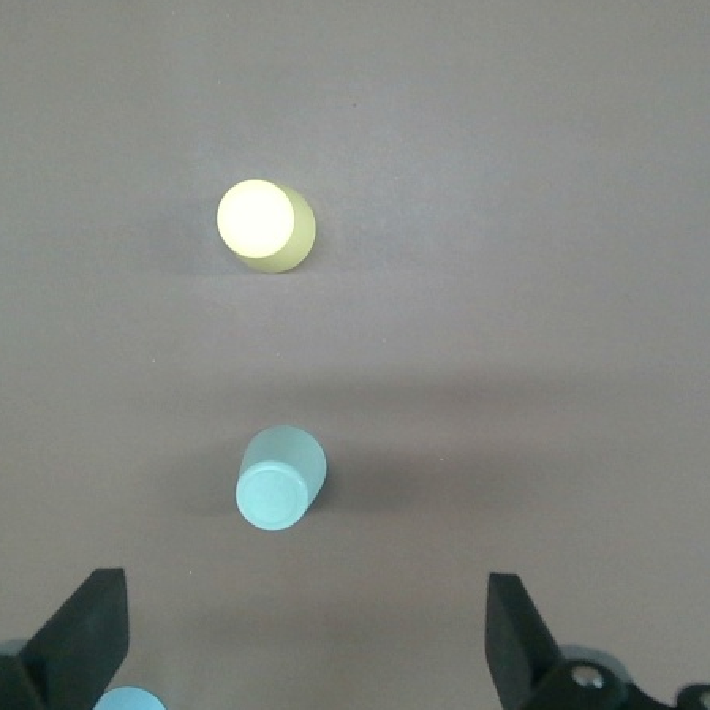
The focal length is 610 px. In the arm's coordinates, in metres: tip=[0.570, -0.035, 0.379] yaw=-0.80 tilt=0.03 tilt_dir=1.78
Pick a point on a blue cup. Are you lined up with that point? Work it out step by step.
Blue cup: at (283, 465)
Where the gripper would land: (347, 388)
Gap right in the image: about -0.048 m
Gap up in the image: about -0.048 m
Image right, in the arm's axes = (cos(yaw), sin(yaw)) = (cos(-0.80), sin(-0.80)) = (0.697, -0.717)
Image up, in the arm's axes = (-sin(yaw), cos(yaw)) = (0.717, 0.697)
Move = gap right * image right + gap up * image up = -0.048 * (0.697, -0.717) + (-0.048) * (0.717, 0.697) = (-0.068, 0.001) m
Goal = tip + move = (0.570, -0.035) + (-0.068, 0.001) = (0.502, -0.034) m
Length of the move = sqrt((-0.068)^2 + 0.001^2) = 0.068 m
Lined up (within 0.02 m)? 0.068 >= 0.02, so no
